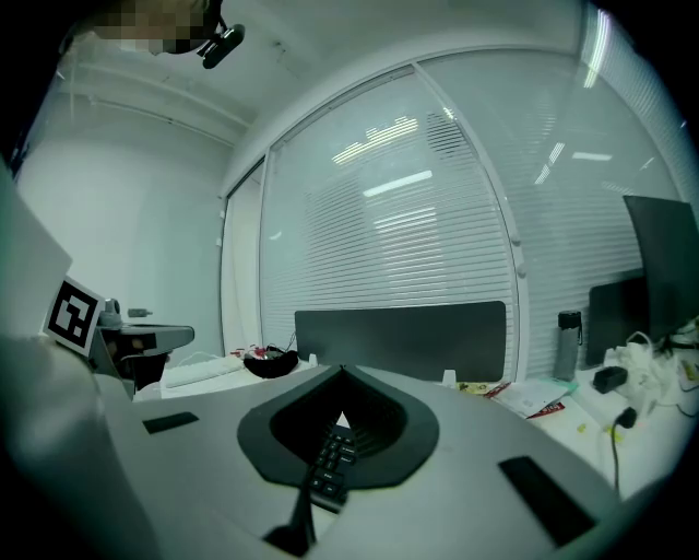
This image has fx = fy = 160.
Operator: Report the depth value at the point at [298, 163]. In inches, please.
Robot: 35.3 in.
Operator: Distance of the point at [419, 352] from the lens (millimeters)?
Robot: The camera is 455 mm from the point at [419, 352].
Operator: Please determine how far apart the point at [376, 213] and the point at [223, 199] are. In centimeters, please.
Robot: Looks like 193.8 cm.
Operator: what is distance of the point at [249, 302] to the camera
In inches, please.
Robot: Estimated at 44.9 in.
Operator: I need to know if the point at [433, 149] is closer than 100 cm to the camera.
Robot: Yes.
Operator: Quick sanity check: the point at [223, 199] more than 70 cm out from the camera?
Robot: Yes.
